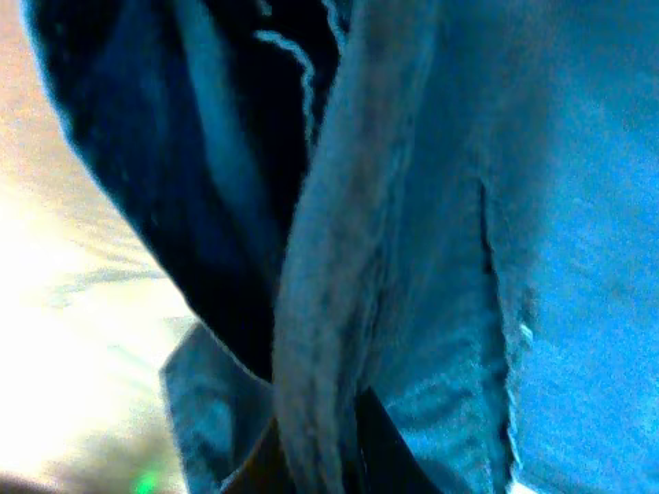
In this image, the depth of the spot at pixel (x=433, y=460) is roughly 28 cm.
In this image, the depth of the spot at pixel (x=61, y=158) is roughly 27 cm.
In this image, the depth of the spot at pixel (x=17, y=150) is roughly 27 cm.
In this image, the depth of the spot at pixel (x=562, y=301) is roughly 27 cm.
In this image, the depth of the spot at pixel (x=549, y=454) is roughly 30 cm.
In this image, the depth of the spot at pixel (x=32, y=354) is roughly 30 cm.
